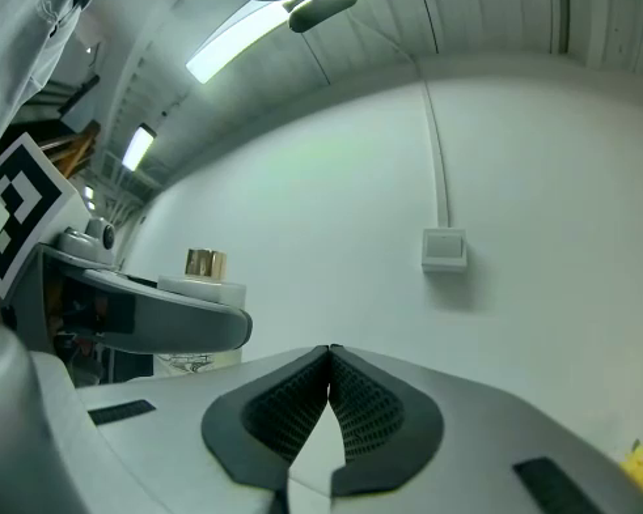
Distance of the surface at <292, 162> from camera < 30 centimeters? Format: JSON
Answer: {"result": false}
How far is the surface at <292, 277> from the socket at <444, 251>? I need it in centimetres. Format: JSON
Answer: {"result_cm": 37.3}
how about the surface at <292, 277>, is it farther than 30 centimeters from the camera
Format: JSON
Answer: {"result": true}
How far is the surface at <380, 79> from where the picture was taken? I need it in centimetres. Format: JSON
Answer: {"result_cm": 74.7}
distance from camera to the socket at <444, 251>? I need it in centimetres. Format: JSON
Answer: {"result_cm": 33.3}
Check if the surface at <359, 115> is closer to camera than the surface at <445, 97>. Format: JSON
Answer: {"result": false}
